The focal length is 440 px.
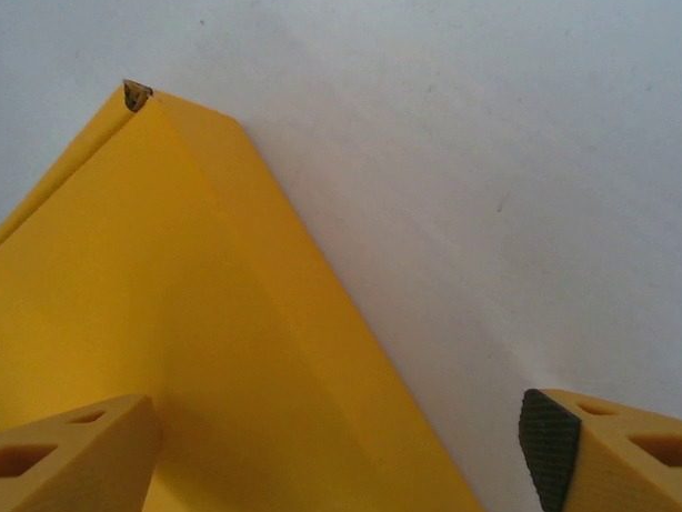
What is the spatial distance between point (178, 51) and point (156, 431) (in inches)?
4.27

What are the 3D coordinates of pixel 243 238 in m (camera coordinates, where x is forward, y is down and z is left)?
(0.089, -0.004, 0.020)

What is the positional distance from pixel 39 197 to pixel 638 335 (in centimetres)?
14.3

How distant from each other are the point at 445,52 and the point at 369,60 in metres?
0.020

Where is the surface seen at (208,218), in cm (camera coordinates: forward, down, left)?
(8.8, -0.8, 2.7)

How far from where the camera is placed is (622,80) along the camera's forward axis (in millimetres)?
92

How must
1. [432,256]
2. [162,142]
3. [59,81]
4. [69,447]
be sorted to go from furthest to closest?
1. [59,81]
2. [432,256]
3. [162,142]
4. [69,447]

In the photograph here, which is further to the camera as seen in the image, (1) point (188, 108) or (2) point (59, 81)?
(2) point (59, 81)

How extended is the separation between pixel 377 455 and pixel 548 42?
0.097 m

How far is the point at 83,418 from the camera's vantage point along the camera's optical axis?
8.1 centimetres

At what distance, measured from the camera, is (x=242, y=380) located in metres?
0.091

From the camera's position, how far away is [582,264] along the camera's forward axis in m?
0.098

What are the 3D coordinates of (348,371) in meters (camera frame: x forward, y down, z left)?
(0.095, 0.025, -0.002)

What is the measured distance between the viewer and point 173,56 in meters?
0.133

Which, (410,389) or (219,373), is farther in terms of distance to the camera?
(410,389)

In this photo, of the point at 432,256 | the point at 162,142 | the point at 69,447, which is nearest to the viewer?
the point at 69,447

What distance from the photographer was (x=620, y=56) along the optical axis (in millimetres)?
92

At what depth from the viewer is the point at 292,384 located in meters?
0.087

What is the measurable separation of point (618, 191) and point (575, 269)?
0.019 m

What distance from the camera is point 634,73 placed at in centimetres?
9.2

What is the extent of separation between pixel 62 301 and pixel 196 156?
0.052m

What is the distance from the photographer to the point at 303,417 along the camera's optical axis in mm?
87
